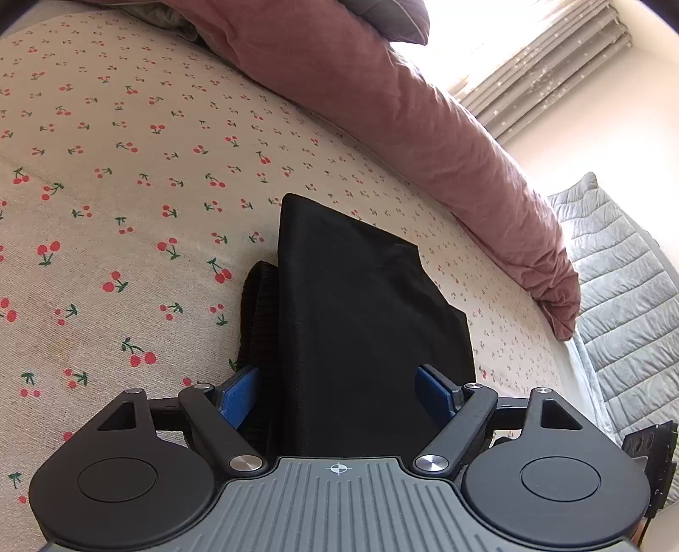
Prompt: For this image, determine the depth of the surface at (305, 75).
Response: Approx. 0.344 m.

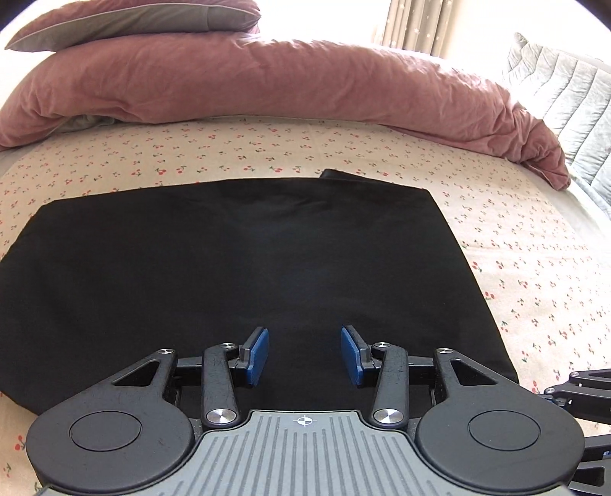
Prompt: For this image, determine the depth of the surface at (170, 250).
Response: Approx. 0.216 m.

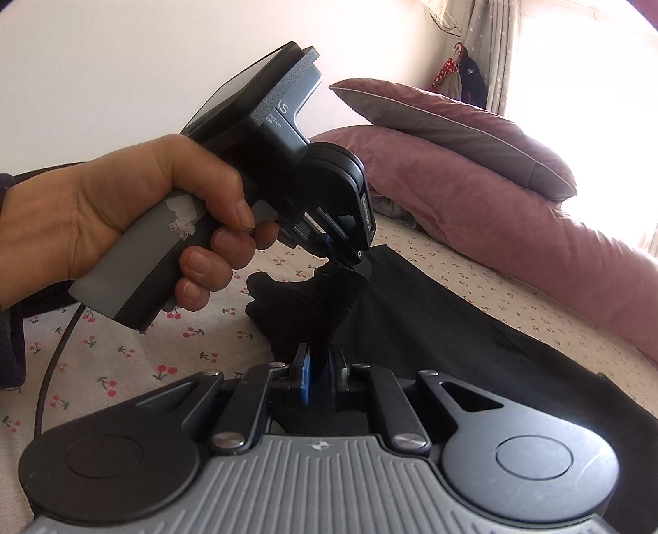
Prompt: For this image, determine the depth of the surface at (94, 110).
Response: Approx. 0.730 m.

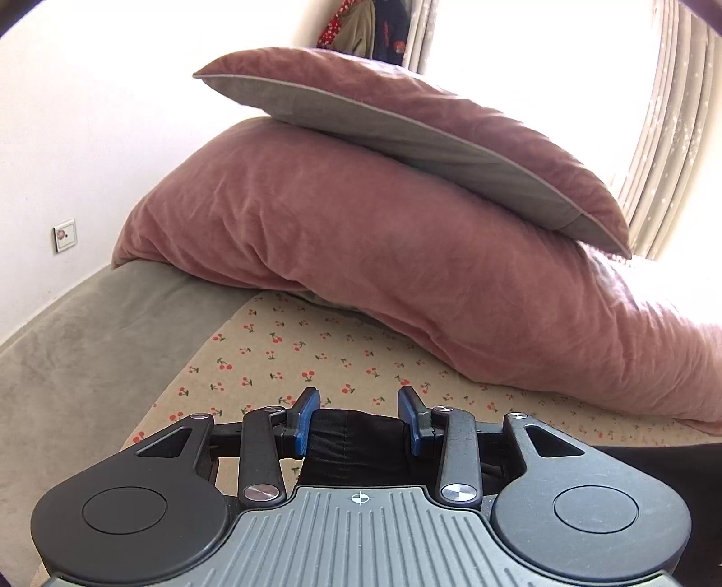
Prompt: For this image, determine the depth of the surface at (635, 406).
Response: Approx. 0.366 m.

